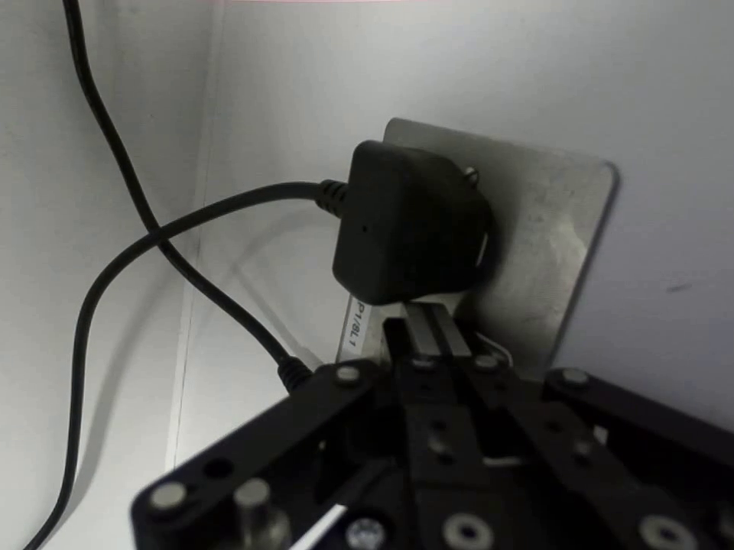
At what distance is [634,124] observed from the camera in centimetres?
12.6

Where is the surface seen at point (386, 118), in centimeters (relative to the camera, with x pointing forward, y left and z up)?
(19.0, -0.7, 5.7)

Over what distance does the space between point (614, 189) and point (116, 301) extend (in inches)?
11.37

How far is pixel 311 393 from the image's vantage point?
0.377 ft

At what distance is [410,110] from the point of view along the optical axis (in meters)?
0.181

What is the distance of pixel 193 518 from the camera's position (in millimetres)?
78

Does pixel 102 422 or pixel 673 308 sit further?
pixel 102 422

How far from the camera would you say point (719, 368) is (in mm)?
116

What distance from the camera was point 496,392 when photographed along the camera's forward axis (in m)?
0.118

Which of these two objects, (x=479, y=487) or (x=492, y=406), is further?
(x=492, y=406)

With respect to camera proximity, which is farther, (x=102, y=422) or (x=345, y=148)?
(x=102, y=422)

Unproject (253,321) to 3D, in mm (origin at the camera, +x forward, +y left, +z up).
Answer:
(245, 54, -22)

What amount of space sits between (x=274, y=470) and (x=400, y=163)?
0.094 metres

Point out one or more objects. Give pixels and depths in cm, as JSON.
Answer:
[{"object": "grey metal plate", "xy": [552, 206], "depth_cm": 14.2}]

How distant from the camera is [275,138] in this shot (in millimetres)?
250

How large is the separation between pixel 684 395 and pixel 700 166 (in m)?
0.049

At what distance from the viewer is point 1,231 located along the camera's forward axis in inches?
10.39

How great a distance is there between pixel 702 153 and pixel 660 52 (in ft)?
0.082
